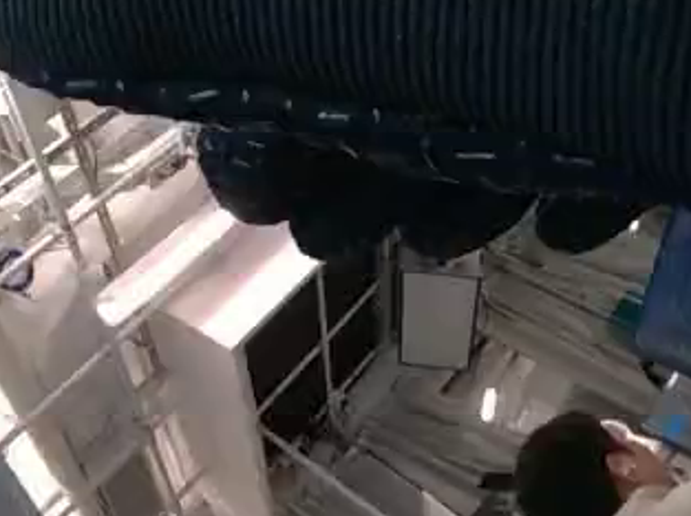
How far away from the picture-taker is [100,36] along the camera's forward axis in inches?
3.34

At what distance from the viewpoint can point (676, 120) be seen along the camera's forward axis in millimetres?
67

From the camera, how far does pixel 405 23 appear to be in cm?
7.2

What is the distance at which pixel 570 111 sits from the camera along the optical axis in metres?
0.070

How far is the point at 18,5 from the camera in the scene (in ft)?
0.285

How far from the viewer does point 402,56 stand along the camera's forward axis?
73 millimetres

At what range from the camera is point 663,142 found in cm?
6.8

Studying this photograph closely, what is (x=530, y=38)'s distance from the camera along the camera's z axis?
2.70 inches

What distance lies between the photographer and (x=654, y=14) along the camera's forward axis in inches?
2.56
